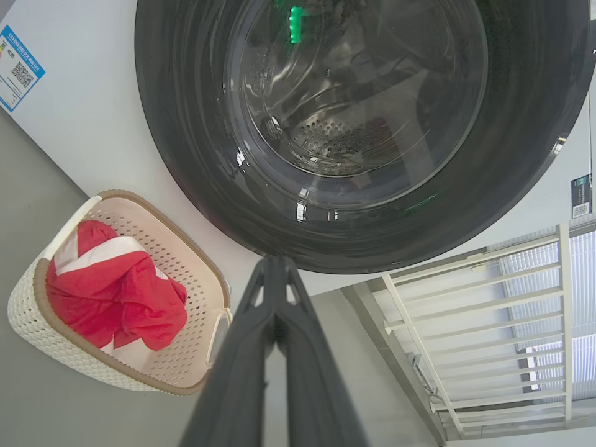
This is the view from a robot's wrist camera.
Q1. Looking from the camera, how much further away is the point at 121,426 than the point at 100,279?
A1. The point at 121,426 is 67 millimeters farther back.

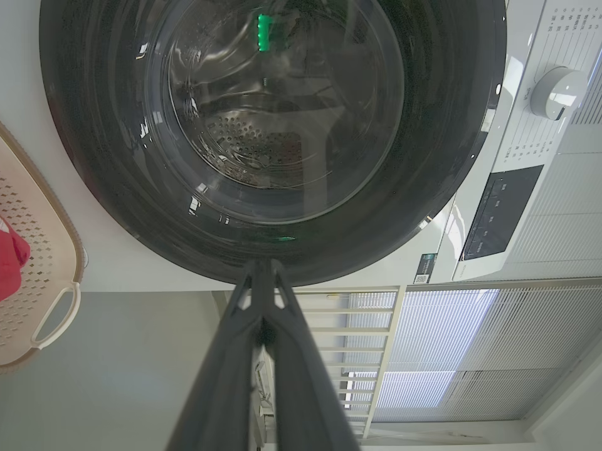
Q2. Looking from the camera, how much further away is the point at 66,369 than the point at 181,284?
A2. The point at 66,369 is 89 millimeters farther back.

